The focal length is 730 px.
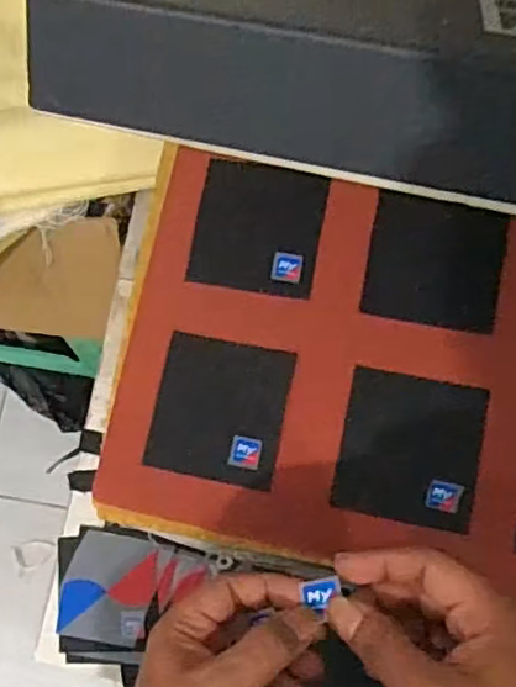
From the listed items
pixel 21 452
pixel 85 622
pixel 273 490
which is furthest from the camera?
pixel 21 452

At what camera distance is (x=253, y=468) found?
19.51 inches

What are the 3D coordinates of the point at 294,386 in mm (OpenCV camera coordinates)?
(23, 32, 515)

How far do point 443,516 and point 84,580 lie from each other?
1.021 ft

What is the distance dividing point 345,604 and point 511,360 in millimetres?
245

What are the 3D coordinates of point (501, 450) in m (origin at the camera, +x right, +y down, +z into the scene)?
(0.157, 0.073, 0.503)

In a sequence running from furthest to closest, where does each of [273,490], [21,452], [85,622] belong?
[21,452], [85,622], [273,490]

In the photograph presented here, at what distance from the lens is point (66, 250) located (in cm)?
71.6

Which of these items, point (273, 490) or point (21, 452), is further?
point (21, 452)

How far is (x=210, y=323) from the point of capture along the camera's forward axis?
52.5cm

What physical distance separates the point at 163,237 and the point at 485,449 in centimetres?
26.7

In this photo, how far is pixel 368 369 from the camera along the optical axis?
52.0 centimetres

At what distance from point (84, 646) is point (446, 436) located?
1.144 ft

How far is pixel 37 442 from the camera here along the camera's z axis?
1240mm

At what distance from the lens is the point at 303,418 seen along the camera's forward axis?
1.667 feet

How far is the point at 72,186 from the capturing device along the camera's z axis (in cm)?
69.4

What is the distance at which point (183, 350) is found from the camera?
521 millimetres

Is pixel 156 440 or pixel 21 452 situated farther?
pixel 21 452

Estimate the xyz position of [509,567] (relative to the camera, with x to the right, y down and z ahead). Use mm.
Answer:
(157, 145, 479)

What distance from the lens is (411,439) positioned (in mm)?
506

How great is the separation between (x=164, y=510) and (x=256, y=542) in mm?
66

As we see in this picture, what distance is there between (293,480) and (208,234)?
0.614ft
